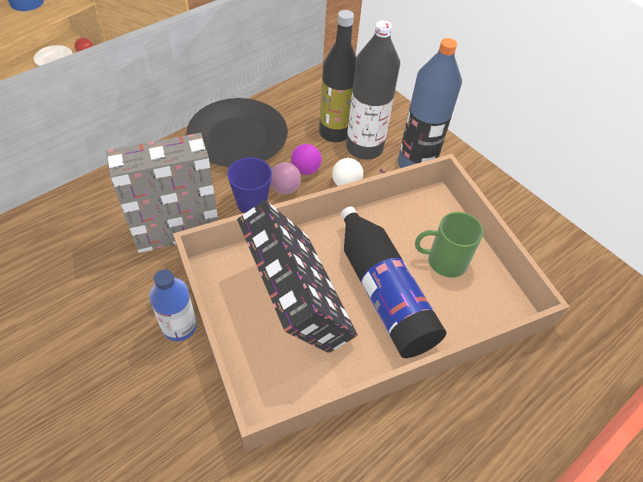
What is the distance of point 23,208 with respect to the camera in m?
1.138

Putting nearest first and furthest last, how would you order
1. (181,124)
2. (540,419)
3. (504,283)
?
(540,419) < (504,283) < (181,124)

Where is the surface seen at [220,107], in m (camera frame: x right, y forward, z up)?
(-0.240, 1.328, 0.318)

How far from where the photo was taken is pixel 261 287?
1054mm

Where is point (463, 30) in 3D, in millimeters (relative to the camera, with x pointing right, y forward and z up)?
(313, 1233, 465)

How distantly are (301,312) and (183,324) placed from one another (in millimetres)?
229

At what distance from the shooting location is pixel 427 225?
1.163 metres

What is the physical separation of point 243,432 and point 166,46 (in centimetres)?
86.2

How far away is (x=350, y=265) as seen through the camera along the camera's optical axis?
1.094 meters

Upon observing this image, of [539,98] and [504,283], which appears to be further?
[539,98]

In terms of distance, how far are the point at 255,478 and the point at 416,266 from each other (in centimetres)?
49.1

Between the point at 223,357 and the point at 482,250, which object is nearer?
the point at 223,357

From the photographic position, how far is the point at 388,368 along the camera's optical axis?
3.184 feet

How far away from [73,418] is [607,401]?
35.01 inches

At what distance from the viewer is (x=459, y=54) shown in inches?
50.23

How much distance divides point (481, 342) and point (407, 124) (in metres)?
0.489

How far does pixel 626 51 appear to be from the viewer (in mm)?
979

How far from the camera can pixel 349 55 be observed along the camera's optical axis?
113.2 centimetres

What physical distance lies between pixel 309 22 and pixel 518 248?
843mm

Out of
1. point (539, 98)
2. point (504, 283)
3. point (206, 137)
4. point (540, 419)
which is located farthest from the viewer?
point (206, 137)

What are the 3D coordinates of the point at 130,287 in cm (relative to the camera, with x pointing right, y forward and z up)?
(-35.6, 104.2, -8.6)

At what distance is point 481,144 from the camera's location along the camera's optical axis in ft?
4.469
